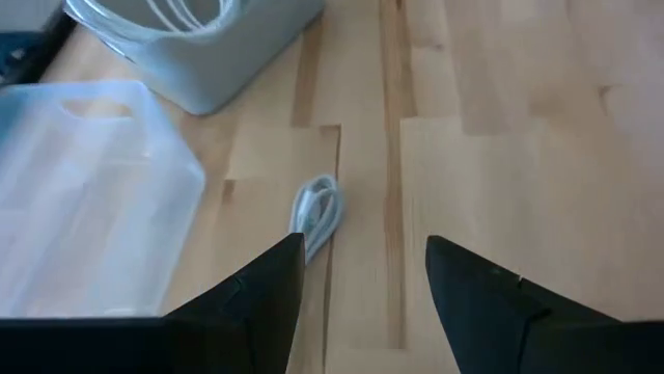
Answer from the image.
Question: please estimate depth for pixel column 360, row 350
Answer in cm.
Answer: Approx. 18.1 cm

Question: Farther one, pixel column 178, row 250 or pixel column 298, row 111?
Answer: Pixel column 298, row 111

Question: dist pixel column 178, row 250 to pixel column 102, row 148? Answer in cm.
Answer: Approx. 15.1 cm

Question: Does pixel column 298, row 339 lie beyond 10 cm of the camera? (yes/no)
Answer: Yes

